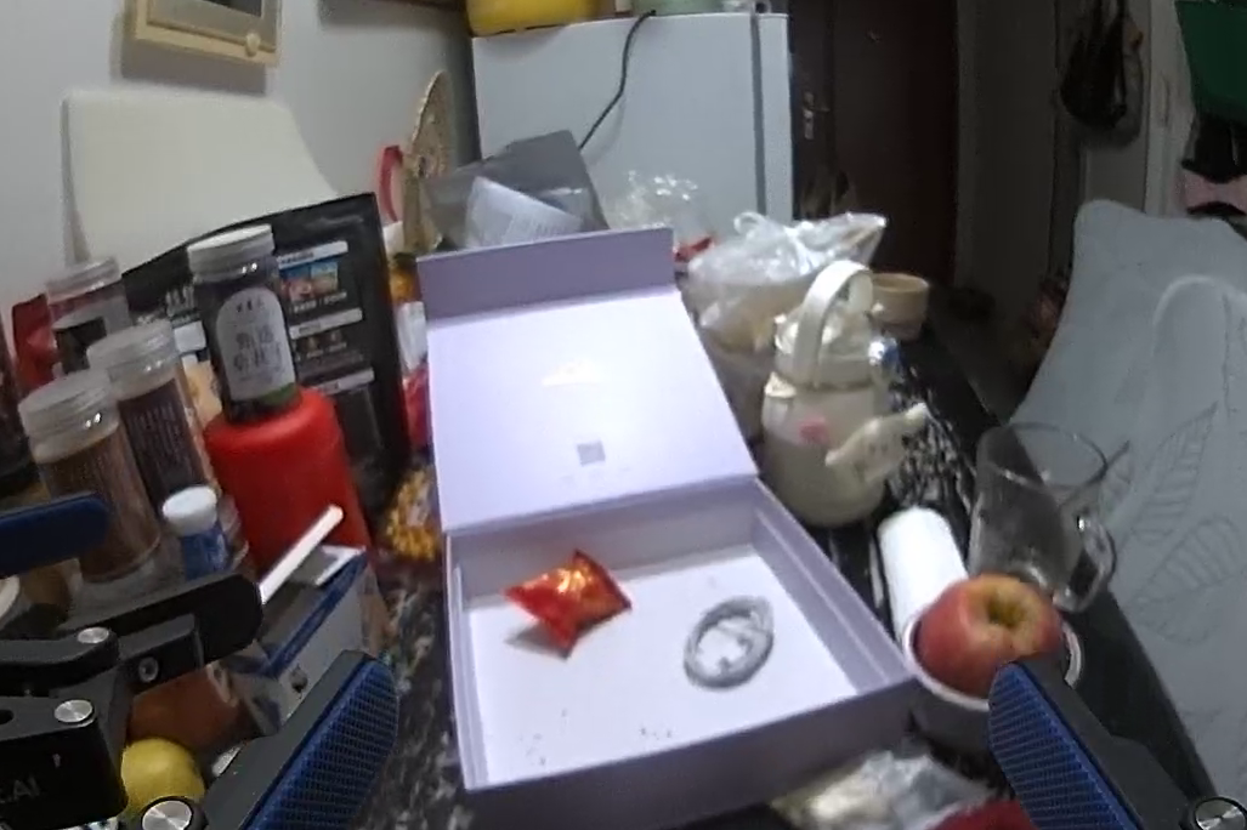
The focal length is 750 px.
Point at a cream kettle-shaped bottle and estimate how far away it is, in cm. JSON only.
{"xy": [833, 436], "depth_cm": 51.7}
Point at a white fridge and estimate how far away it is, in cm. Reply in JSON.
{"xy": [706, 96], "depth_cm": 108.4}
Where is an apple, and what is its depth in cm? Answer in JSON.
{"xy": [988, 621], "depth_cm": 35.1}
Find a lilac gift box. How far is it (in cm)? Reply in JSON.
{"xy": [584, 425], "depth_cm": 54.4}
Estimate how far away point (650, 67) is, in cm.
106.4
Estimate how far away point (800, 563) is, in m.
0.47
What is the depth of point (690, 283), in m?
0.66
